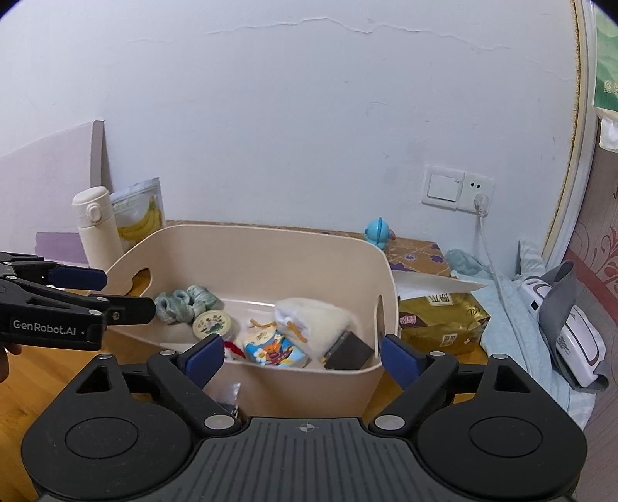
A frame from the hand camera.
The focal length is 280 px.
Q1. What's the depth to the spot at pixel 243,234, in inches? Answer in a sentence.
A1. From the viewpoint of this photo, the spot at pixel 243,234 is 14.2in away.

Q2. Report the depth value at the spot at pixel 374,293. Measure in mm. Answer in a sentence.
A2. Relative to the camera, the spot at pixel 374,293 sits at a depth of 324mm.

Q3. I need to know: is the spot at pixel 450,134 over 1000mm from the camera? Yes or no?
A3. no

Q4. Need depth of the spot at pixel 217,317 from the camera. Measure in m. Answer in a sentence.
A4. Measured from the camera, the spot at pixel 217,317 is 0.353m away.

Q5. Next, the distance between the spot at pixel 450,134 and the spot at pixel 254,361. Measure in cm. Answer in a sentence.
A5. The spot at pixel 450,134 and the spot at pixel 254,361 are 55.1cm apart.

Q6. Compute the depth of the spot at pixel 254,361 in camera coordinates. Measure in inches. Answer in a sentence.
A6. In this image, the depth of the spot at pixel 254,361 is roughly 11.9in.

